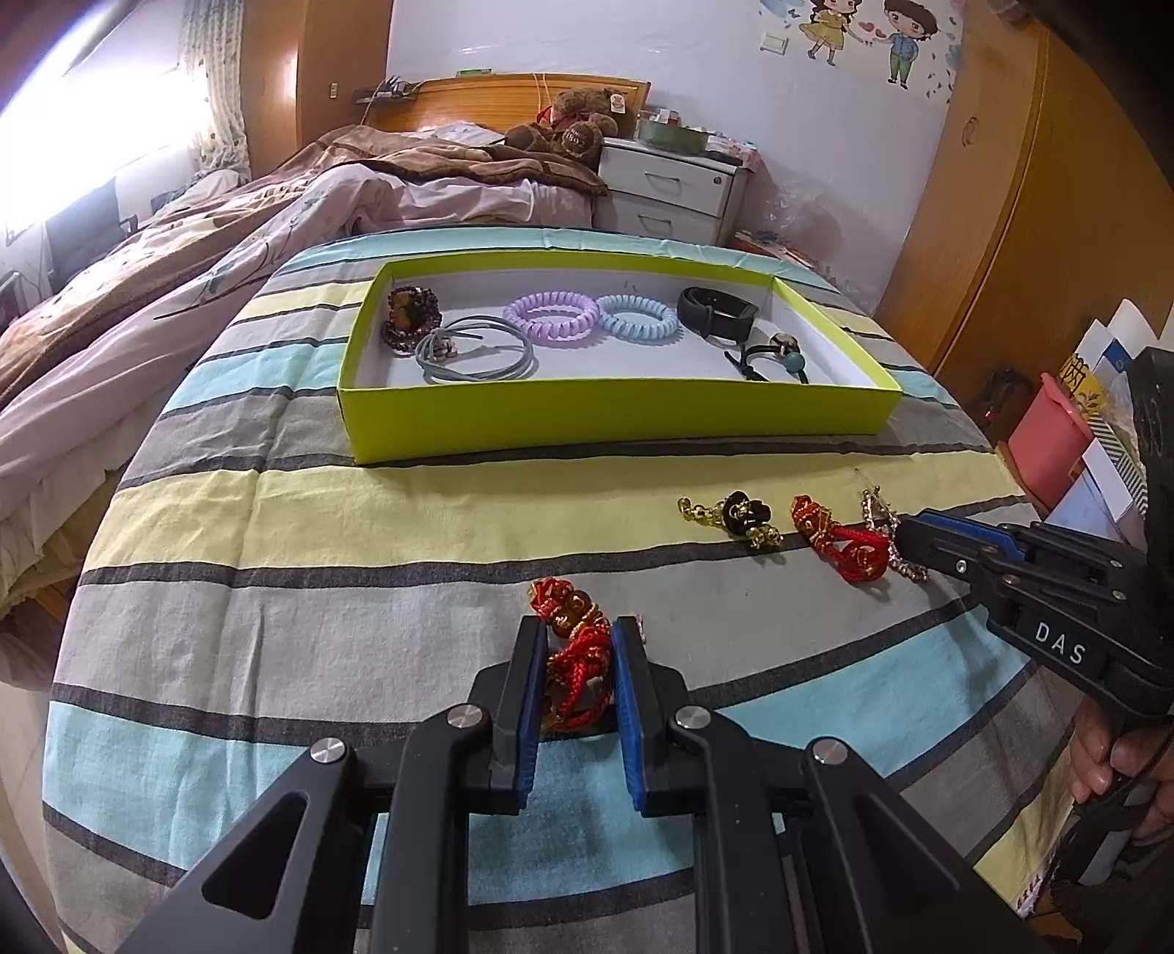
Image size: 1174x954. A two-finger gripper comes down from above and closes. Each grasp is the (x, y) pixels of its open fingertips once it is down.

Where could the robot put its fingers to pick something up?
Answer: [[719, 563], [778, 500]]

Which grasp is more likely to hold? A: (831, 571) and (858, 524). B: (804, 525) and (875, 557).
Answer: A

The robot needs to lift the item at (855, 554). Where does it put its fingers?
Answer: [[823, 560], [850, 520]]

